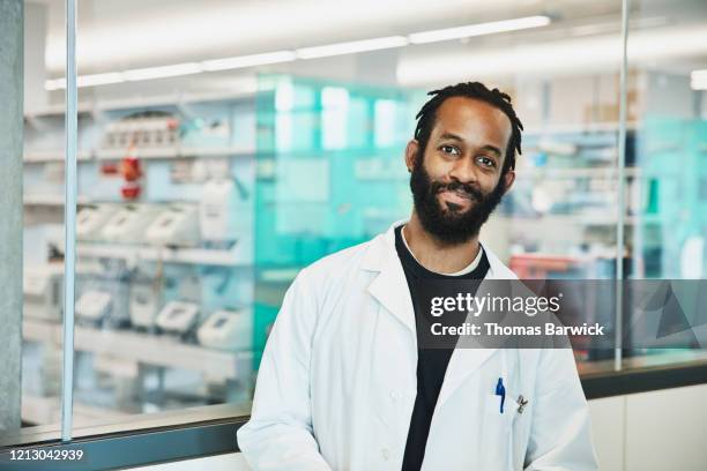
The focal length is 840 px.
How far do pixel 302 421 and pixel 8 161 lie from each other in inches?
38.2

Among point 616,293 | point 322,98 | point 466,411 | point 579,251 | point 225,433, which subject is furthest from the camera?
point 579,251

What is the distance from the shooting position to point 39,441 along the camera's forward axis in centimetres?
201

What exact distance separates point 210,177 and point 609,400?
3544 mm

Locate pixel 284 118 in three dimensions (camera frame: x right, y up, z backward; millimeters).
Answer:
(-454, 774, -5559)

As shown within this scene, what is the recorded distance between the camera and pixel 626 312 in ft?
10.3

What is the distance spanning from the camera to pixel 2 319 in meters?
2.08

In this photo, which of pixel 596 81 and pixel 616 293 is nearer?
pixel 616 293

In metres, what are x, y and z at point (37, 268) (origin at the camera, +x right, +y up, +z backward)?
(-2.14, -0.22, -5.71)

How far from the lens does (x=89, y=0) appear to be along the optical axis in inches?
231

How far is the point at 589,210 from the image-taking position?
22.6 ft

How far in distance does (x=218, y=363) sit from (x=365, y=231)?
132cm

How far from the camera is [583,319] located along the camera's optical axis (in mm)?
3211

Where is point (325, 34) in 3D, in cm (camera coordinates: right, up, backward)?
(-20, 146, -609)

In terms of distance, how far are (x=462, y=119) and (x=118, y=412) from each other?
451 cm

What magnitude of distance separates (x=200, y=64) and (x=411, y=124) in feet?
5.76

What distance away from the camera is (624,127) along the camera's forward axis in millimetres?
3143

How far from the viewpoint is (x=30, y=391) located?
5.56 m

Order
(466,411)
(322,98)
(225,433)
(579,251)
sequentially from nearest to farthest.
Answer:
(466,411)
(225,433)
(322,98)
(579,251)

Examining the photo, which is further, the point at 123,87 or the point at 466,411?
the point at 123,87

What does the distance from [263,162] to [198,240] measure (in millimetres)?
710

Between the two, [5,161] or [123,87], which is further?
[123,87]

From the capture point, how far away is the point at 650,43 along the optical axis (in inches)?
267
